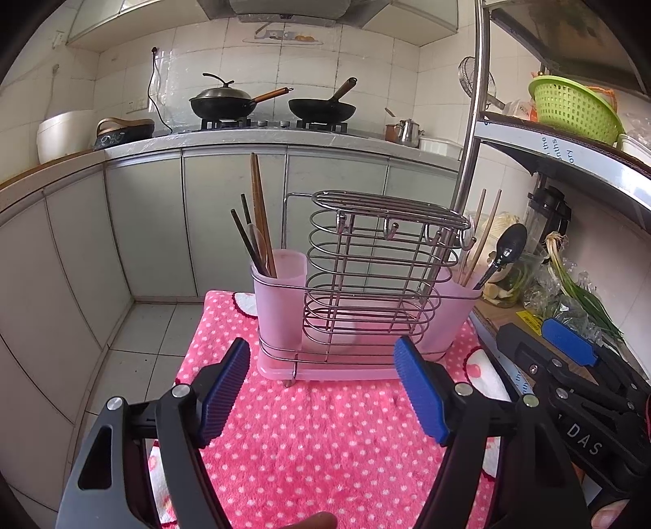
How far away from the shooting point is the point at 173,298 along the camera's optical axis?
1.054 metres

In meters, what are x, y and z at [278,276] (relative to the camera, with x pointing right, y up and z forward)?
(-0.050, -0.001, 0.277)

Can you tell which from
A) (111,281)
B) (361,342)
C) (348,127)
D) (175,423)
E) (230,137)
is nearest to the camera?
(175,423)

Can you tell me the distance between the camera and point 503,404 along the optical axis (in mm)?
67

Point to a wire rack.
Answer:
[366, 293]

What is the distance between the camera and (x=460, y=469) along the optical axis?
43 mm

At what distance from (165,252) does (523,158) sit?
4.196ft

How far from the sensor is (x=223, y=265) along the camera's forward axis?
101.4 cm

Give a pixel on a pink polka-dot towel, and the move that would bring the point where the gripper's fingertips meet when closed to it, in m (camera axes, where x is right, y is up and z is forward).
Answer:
(317,439), offset (-0.007, -0.158, 0.121)

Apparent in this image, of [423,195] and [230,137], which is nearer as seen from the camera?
[230,137]

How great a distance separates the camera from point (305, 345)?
0.326 metres

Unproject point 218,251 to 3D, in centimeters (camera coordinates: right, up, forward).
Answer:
(-43.6, 10.0, 97.4)

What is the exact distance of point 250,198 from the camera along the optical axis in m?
0.886

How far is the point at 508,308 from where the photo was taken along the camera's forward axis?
47.1 centimetres

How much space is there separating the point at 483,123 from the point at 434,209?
38.6 cm

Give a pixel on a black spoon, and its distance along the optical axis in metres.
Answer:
(507, 250), 0.239 metres

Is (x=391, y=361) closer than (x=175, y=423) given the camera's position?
No

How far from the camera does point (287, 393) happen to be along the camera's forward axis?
0.999ft

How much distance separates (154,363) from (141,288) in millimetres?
408

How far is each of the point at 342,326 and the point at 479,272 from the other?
211 mm
